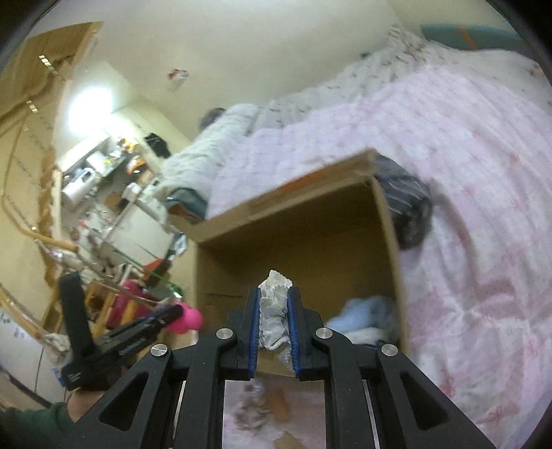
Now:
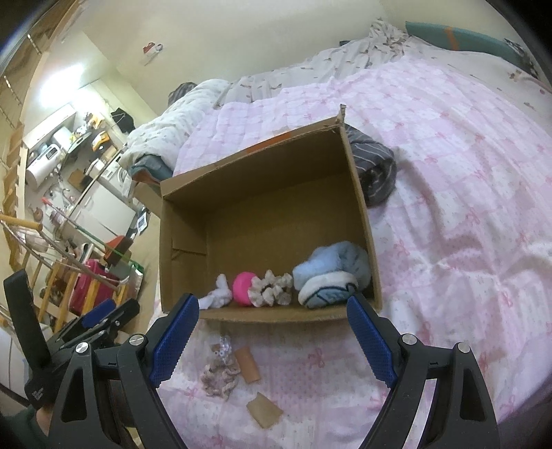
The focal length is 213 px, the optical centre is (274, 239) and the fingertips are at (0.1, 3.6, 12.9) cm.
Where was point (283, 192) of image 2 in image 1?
[318, 238]
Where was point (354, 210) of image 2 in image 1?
[387, 263]
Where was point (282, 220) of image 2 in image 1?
[318, 268]
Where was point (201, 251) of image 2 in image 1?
[237, 293]
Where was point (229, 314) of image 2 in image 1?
[262, 362]
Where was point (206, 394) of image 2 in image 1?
[236, 427]
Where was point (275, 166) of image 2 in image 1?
[308, 216]
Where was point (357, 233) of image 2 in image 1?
[391, 283]
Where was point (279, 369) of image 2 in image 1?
[308, 411]
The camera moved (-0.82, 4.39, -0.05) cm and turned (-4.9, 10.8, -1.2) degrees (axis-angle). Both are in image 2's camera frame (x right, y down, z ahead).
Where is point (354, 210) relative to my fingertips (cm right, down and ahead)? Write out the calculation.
Same point in image 1: (387, 263)
Lens distortion: too large to triangulate
Depth by eye: about 26.9 cm
Right of the camera: about 10.8 cm
Down from the camera: about -3.8 cm
Offset = (right, down, depth) - fingertips = (10.8, -3.8, 26.9) - (0.1, 3.6, 12.9) = (10.7, -7.4, 14.0) cm
If I closed now, would that point be between the fingertips? no
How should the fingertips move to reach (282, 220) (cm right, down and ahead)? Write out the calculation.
Same point in image 1: (318, 268)
Lens distortion: small
With the camera's turn undone = (318, 268) rotated by (4.9, -10.8, 1.2) degrees = (277, 250)
Shift in y = 250 - 220 = 30 px
Pixels from centre = 250 - 239 = 11 px
Depth = (focal length * move down - pixels from centre * move ahead) / shift = (213 * 4.39 - 11 * (-0.05)) / 30 = (935.07 - (-0.55)) / 30 = 935.62 / 30 = 31.2 cm
Right of the camera: about 1.3 cm
Down from the camera: about -2.7 cm
Offset = (right, down, depth) - fingertips = (1.3, -2.7, 31.2) - (0.1, 3.6, 12.9) = (1.2, -6.3, 18.3) cm
If I closed now, would that point be between the fingertips? no
